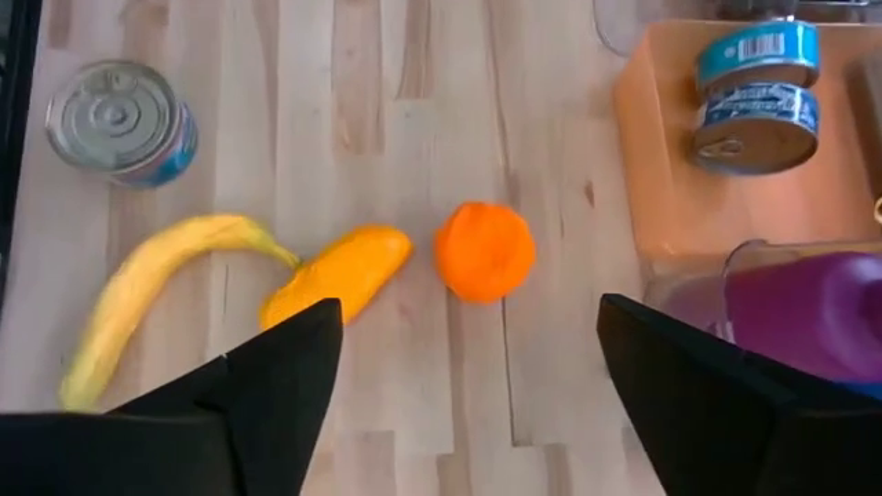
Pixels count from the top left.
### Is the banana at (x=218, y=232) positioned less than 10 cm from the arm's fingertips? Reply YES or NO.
NO

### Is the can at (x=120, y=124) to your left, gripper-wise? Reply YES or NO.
YES

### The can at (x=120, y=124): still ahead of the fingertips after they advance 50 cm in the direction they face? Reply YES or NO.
NO

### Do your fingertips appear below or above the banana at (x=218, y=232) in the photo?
below

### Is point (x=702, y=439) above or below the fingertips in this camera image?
below

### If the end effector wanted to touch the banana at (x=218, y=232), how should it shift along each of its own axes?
left: 16.5 cm; down: 4.6 cm; forward: 20.1 cm

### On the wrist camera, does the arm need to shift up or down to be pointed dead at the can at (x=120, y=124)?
up

